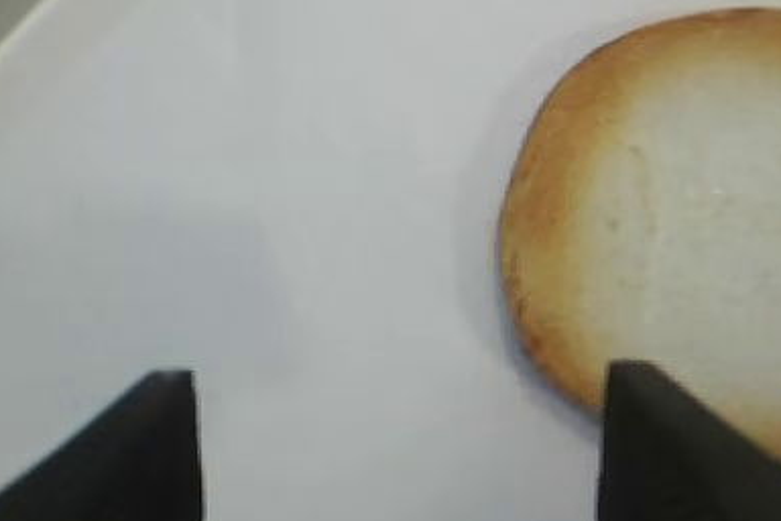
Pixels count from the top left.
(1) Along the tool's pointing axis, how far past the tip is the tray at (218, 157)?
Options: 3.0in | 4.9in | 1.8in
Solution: 4.9in
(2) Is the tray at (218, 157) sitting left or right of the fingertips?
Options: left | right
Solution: left
